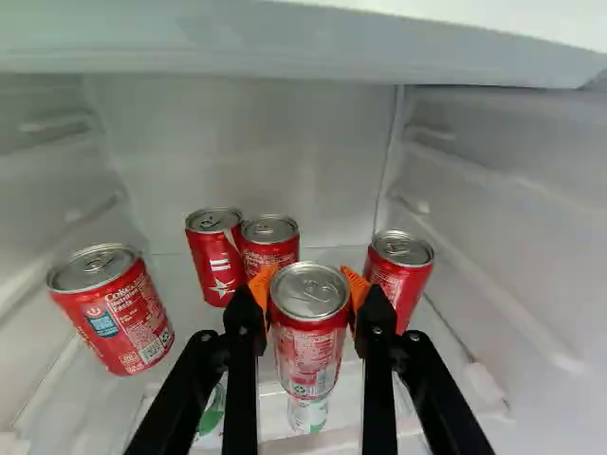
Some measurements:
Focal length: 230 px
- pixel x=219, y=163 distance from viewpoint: 32.3 cm
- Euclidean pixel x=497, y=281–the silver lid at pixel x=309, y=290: 16.2 cm
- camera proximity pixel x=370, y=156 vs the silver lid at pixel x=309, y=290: the silver lid at pixel x=309, y=290
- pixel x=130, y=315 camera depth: 16.6 cm
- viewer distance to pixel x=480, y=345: 20.8 cm
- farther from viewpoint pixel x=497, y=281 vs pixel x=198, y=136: pixel x=198, y=136
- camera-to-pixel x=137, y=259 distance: 17.2 cm
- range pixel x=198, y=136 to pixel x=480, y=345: 40.0 cm
